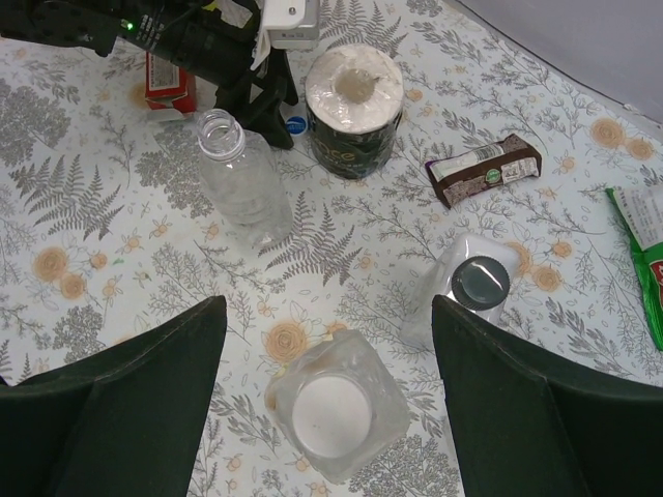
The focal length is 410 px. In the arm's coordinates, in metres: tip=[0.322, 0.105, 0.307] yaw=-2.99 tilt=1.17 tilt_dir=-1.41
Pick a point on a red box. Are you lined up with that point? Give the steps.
Red box: at (169, 83)
Where the gripper would land if lowered vertically: (336, 336)
Offset right in the image ≈ -0.199 m
Offset up in the image ≈ 0.305 m
Image right, in the arm's axes = (cos(yaw), sin(yaw)) = (cos(-2.99), sin(-2.99)) = (-0.989, -0.151)
Image up, in the arm's axes = (-sin(yaw), cos(yaw)) = (0.151, -0.989)
Move = offset right × image right + offset up × image up = -0.199 × (-0.989, -0.151) + 0.305 × (0.151, -0.989) = (0.243, -0.272) m
Goal = tip + move = (0.322, 0.105) + (0.243, -0.272) = (0.565, -0.167) m
Length of the move = √(0.243² + (-0.272)²) = 0.365 m
Lined up (within 0.02 m)? 0.365 ≥ 0.02, so no
